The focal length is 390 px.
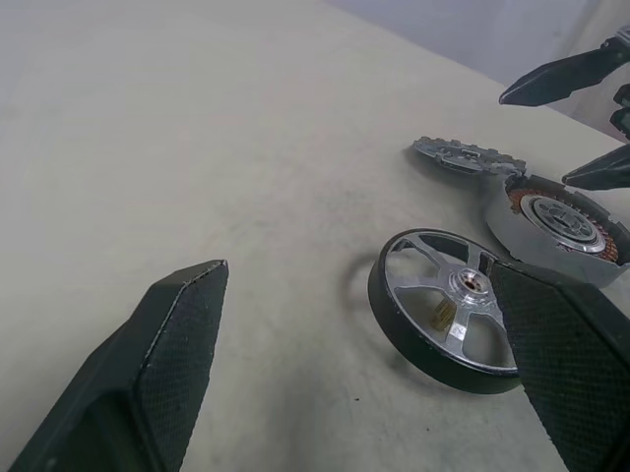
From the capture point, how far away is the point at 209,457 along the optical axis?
0.101 metres

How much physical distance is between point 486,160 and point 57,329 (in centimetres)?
26.1

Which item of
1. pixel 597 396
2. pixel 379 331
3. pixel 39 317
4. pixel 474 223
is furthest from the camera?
pixel 474 223

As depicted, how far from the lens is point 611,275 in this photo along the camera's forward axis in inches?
8.13

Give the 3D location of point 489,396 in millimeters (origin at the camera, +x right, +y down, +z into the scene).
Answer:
(65, 59, 143)

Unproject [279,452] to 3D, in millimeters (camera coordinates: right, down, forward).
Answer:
(-10, 61, 109)

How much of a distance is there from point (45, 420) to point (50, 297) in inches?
3.35

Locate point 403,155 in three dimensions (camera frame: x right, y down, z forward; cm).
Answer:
(6.3, -5.8, 27.6)

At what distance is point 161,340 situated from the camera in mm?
64

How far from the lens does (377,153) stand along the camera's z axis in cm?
26.9

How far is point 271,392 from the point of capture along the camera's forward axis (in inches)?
4.79

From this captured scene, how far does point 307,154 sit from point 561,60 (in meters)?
0.177

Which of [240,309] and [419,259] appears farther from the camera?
[419,259]

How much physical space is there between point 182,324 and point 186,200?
0.120 meters

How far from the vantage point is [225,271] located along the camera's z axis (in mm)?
102

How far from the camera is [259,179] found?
210mm

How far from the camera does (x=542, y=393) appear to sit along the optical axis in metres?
0.077

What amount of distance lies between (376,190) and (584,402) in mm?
176

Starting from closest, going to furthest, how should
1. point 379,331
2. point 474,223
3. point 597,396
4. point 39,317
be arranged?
point 597,396 < point 39,317 < point 379,331 < point 474,223

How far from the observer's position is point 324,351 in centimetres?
14.0

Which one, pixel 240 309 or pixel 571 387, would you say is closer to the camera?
pixel 571 387
